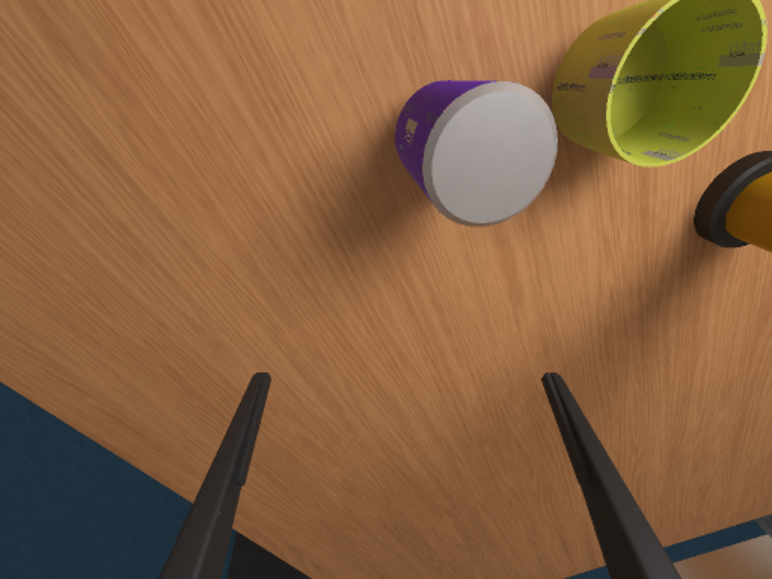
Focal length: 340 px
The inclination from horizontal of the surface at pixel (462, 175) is 0 deg.
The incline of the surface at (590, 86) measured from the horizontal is 88 deg.
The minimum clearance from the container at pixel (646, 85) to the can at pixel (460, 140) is 5.1 cm.
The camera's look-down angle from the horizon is 58 deg.
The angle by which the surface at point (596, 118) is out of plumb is 1 deg.
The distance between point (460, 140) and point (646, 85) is 21.0 cm.
